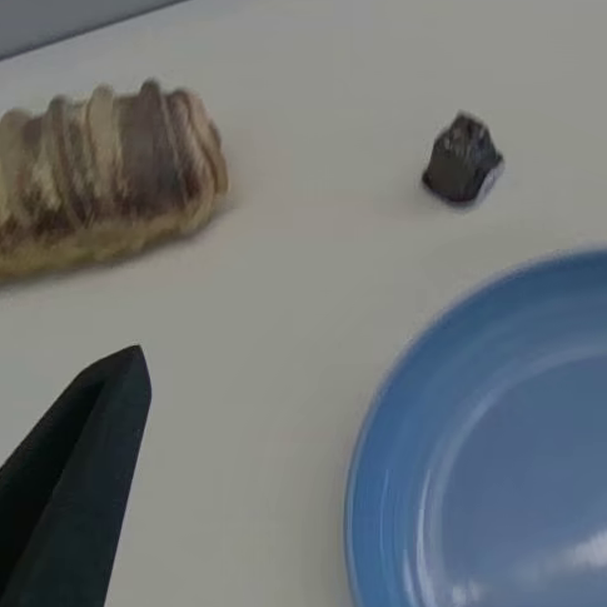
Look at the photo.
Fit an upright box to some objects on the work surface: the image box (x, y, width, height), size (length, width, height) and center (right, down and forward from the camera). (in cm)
- small black object: [423, 113, 80, 92], [2.8, 2.2, 2.8], [6.7, -5.6, 33.9] cm

